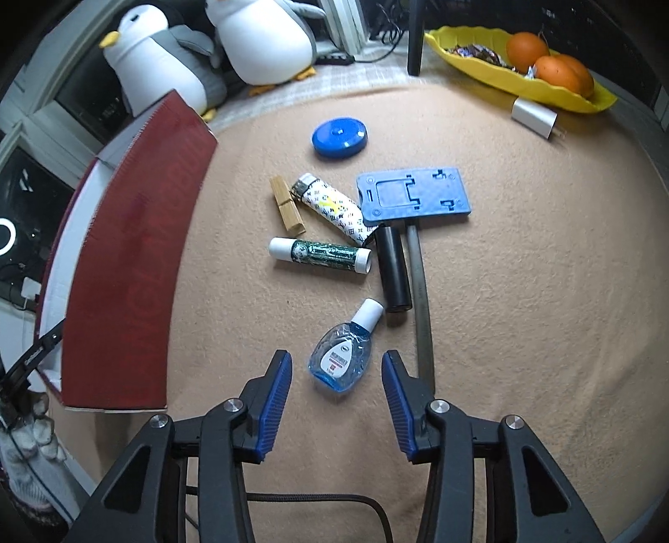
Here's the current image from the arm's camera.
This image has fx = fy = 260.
Report the point-to-point distance between the grey metal rod seen at (422, 301) and the patterned lighter seen at (330, 206). Answer: 90 mm.
Report the depth value at the small blue bottle seen at (340, 359). Answer: 137 mm.
Of the two, the tan counter seen at (522, 292) and the surface at (198, 251), which is closest to the camera? Answer: The tan counter seen at (522, 292).
Depth estimate for the round blue disc seen at (339, 136), please. Answer: 196 mm.
Going by depth from the camera, is the grey metal rod seen at (422, 301) the nearer one relative to the patterned lighter seen at (330, 206)? Write 1 for yes and 0 for no. Answer: 1
Could you estimate how far the surface at (301, 168) is from the camera? Answer: 211 mm.
